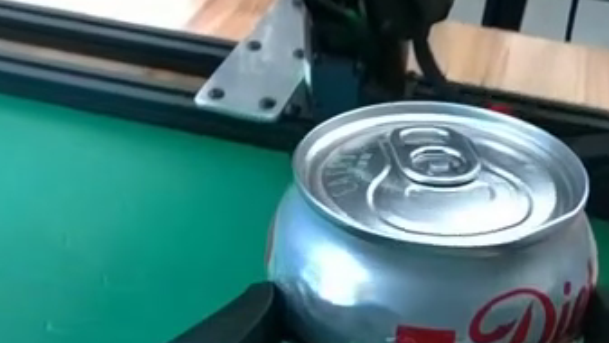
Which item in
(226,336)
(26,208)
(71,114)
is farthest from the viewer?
(71,114)

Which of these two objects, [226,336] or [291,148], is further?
[291,148]

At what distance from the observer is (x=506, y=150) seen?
10.2 centimetres

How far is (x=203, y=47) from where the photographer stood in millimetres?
399

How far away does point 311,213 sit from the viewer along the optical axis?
0.095 meters

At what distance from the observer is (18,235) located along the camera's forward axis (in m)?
0.303

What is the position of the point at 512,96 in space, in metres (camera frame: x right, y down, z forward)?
(0.131, -0.047, 0.357)

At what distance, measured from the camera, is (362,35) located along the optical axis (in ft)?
0.940

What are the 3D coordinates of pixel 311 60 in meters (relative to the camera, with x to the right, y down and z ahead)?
(0.005, -0.057, 0.306)

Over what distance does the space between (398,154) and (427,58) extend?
0.202 m

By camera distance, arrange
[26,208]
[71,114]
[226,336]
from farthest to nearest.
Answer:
[71,114] → [26,208] → [226,336]

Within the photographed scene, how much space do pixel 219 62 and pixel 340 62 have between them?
0.116 metres

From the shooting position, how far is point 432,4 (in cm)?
27.2

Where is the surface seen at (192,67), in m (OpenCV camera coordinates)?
(-0.070, -0.066, 0.394)

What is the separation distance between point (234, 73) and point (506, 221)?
0.971 feet

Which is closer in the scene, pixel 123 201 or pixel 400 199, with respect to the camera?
pixel 400 199

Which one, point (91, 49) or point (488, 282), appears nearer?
point (488, 282)

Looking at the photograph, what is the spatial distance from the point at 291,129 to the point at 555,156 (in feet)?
0.796

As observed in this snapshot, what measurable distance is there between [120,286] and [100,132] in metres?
0.116

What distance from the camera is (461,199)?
0.303ft

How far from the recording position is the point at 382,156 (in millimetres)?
103

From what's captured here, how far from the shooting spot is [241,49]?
38.5cm

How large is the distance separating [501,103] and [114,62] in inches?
10.02
